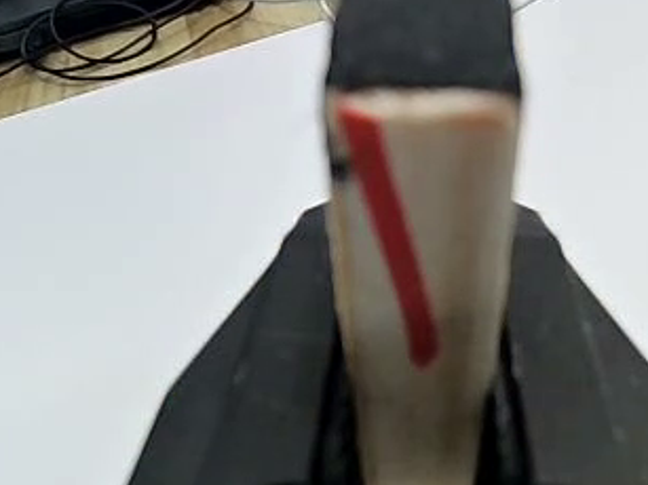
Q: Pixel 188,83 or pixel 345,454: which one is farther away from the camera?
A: Seen from the camera, of pixel 188,83 and pixel 345,454 the further one is pixel 188,83.
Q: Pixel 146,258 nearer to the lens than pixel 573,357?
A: nope
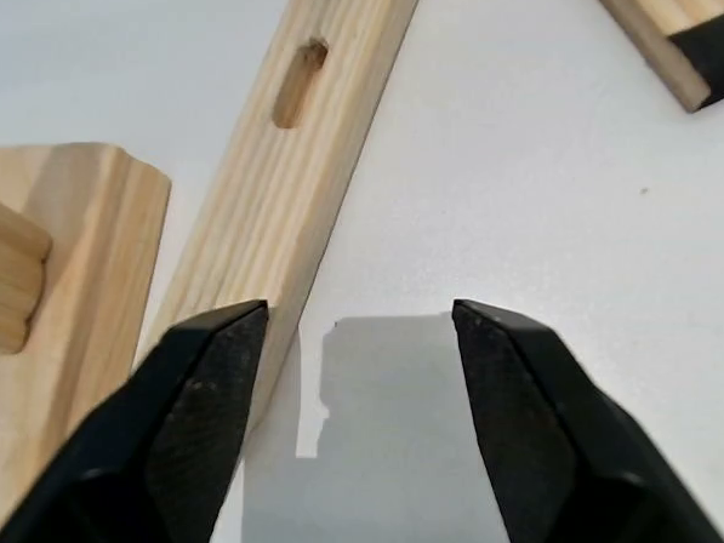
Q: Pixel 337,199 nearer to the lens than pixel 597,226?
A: nope
